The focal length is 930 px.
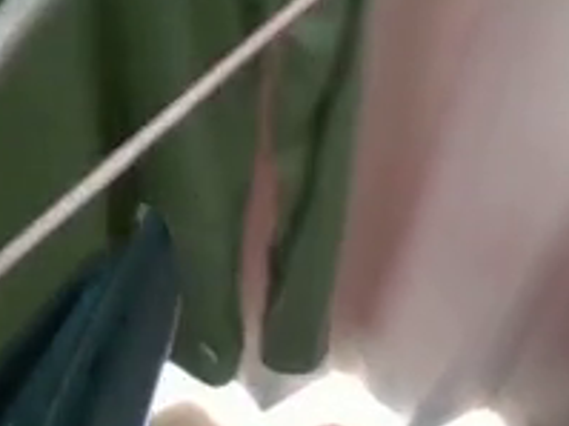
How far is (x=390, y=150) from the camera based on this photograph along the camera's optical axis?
0.788 m

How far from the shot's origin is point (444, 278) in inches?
36.24

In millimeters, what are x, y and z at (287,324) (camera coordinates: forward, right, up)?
(731, 5, -87)

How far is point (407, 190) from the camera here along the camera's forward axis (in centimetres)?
82.7

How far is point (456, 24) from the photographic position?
2.193 ft

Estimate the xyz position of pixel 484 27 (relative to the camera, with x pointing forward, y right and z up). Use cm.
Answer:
(66.5, 14.5, 13.3)

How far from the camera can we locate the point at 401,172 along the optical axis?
31.74 inches

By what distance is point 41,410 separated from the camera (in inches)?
4.44

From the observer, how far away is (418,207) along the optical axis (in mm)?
843

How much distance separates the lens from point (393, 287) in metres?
0.953

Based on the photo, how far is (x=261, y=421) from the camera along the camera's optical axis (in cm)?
113.6
